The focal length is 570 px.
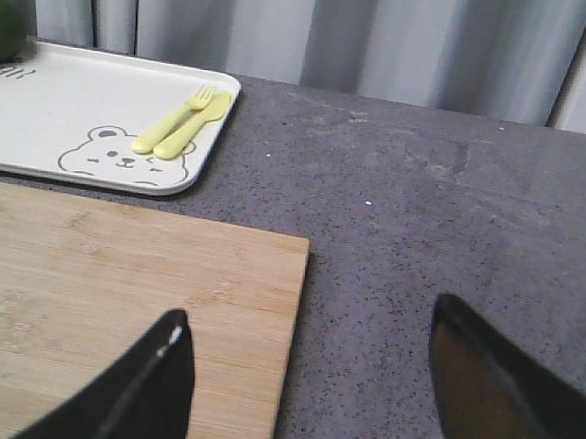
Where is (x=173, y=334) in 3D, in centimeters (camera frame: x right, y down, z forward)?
(-2.1, 2.0, 10.1)

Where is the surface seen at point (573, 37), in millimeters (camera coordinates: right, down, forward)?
(332, -215, 666)

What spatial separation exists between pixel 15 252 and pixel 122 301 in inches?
3.48

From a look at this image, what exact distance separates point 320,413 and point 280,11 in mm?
527

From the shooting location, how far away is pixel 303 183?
0.545m

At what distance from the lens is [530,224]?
0.537 metres

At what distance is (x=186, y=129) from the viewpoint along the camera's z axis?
0.582 metres

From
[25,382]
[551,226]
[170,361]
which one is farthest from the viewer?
[551,226]

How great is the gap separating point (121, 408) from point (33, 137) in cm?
52.1

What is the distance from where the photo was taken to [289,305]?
391 mm

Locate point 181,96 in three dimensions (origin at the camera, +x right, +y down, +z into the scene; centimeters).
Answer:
(-12.8, -14.2, 65.5)

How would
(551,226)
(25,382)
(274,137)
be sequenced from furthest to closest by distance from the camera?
(274,137) > (551,226) > (25,382)

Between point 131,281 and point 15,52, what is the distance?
41.6cm

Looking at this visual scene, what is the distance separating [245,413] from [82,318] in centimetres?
12.0

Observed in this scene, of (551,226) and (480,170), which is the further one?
(480,170)

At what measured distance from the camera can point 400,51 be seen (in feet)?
2.336

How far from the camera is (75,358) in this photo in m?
0.337

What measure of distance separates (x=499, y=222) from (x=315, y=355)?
249 millimetres

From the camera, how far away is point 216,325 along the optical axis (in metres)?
0.369

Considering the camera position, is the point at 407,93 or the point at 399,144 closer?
the point at 399,144

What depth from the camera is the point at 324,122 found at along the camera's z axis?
2.151 ft

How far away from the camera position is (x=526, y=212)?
1.809ft

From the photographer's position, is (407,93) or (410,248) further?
(407,93)
